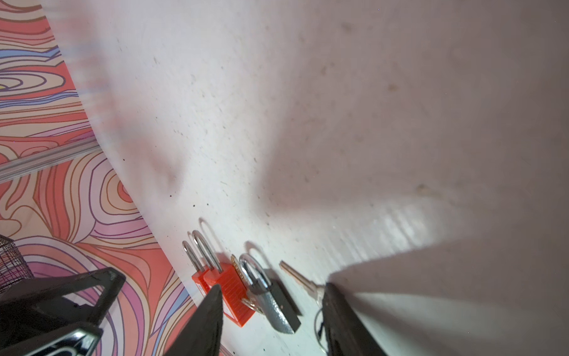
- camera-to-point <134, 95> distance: 18 cm
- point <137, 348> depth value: 58 cm
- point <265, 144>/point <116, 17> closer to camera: point <265, 144>
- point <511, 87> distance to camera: 4 cm
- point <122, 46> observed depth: 14 cm
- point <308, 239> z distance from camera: 9 cm
